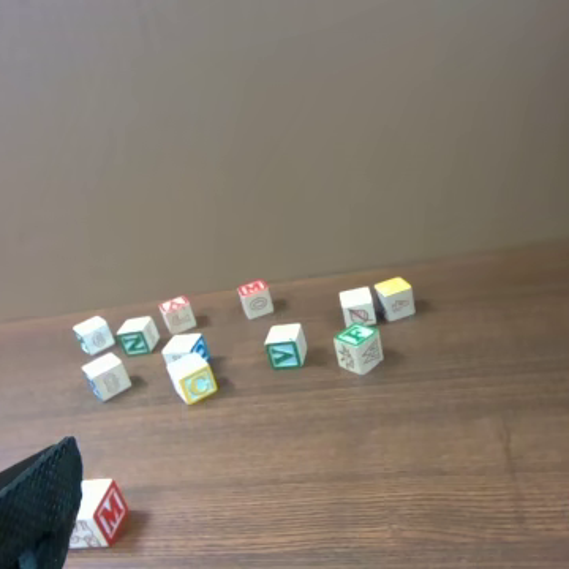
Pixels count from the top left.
Q1. Seen by the camera, which item is not farther right, the baseball cube at <103, 511> or the green-faced cube at <286, 346>?
A1. the baseball cube

Q2. Rotate the picture 270 degrees clockwise. Does the green-faced cube at <286, 346> end up above or below the baseball cube at <103, 511>?
A2. above

